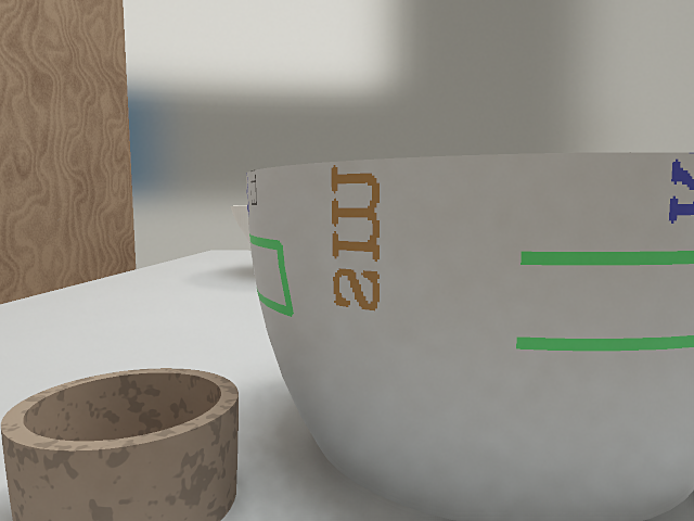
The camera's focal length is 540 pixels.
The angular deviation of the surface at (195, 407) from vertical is 2 degrees.
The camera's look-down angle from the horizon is 6 degrees.
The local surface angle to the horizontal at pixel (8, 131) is 90 degrees.
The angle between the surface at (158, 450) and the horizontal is 89 degrees.
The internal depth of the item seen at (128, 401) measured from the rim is 14 mm.
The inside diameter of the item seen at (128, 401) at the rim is 32 mm.
